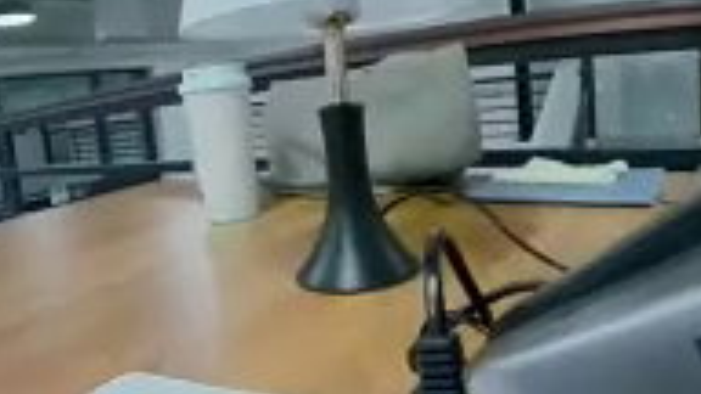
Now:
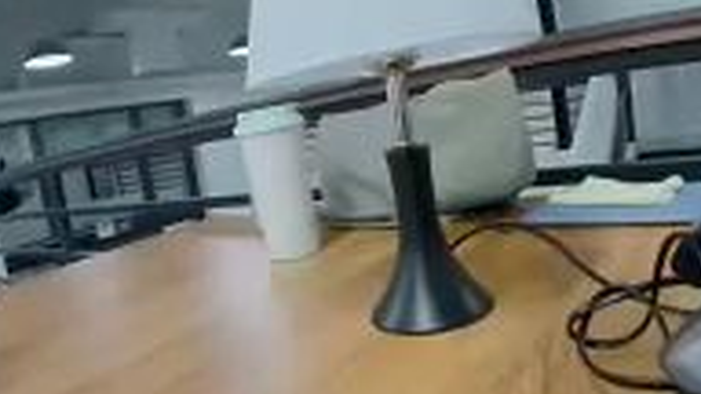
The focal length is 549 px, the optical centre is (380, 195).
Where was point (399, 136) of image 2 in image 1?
[335, 94]
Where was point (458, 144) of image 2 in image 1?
[404, 115]
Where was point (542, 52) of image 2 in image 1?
[499, 32]
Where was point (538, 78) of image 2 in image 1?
[493, 57]
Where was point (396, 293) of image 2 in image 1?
[322, 252]
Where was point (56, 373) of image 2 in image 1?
out of view
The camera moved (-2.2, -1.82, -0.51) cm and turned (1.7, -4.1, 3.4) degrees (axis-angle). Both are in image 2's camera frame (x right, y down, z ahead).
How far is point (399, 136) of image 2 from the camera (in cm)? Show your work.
In image 1: (335, 94)
Lens distortion: small
Without the rotation = (335, 94) rotated by (-1.7, 4.1, -3.4) degrees = (369, 113)
Shift in x = 369 − 399 = -30 px
Pixels from centre = 369 − 380 = -11 px
Depth = (focal length × move right − pixels from centre × move ahead) ÷ shift = (549 × (-2.2) − (-11) × (-0.51)) ÷ (-30) = (-1207.8 − 5.61) ÷ (-30) = -1213.41 ÷ (-30) = 40.4 cm
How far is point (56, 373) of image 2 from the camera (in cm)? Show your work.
In image 1: out of view, so can't triangulate
Depth by eye ≈ 41.3 cm
